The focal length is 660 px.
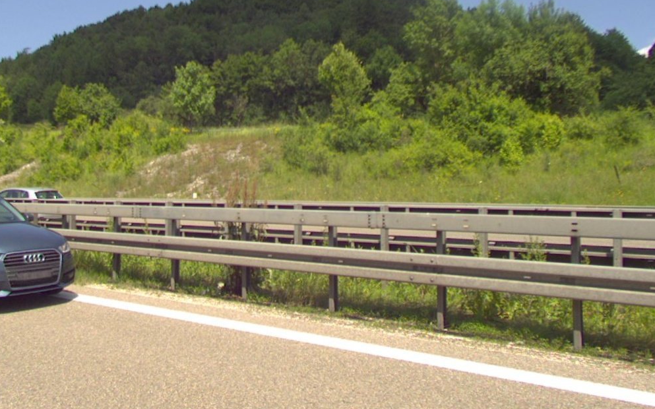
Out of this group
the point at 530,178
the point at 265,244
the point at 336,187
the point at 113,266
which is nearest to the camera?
the point at 265,244

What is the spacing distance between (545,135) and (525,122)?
108 centimetres

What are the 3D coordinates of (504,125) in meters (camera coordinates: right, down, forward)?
(8.67, -3.91, 34.80)

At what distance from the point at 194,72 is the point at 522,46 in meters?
24.6

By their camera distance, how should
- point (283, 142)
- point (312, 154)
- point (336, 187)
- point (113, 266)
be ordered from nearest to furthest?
point (113, 266)
point (336, 187)
point (312, 154)
point (283, 142)

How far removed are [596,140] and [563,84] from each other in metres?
16.5

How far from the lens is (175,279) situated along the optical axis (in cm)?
974

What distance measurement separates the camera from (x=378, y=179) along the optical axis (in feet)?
113

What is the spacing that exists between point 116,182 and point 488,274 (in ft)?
133

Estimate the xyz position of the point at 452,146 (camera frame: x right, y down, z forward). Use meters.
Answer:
(6.00, -2.83, 33.81)

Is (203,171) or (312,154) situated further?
(203,171)

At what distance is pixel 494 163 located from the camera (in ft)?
108

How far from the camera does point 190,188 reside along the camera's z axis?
41.2m

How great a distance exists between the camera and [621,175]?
2854 centimetres

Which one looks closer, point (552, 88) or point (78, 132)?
point (552, 88)

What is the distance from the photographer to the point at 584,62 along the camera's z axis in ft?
163

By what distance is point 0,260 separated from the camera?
7.63 m

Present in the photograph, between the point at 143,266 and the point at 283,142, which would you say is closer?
the point at 143,266

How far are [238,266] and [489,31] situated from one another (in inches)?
1848

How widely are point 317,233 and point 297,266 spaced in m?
2.08

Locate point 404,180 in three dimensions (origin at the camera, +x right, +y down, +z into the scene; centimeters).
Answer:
(365, -117, 3375)

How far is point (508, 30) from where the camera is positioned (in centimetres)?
5218

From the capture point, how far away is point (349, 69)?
141 ft
